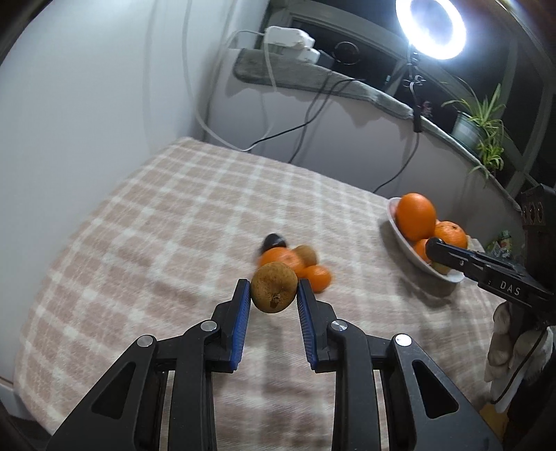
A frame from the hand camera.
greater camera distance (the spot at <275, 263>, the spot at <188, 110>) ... the spot at <188, 110>
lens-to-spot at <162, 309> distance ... 14.0 cm
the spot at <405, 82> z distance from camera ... 38.6 cm
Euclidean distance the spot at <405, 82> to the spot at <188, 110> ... 54.9 cm
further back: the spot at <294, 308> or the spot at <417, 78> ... the spot at <417, 78>
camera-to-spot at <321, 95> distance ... 40.8 cm
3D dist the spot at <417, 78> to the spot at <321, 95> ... 30.7 cm
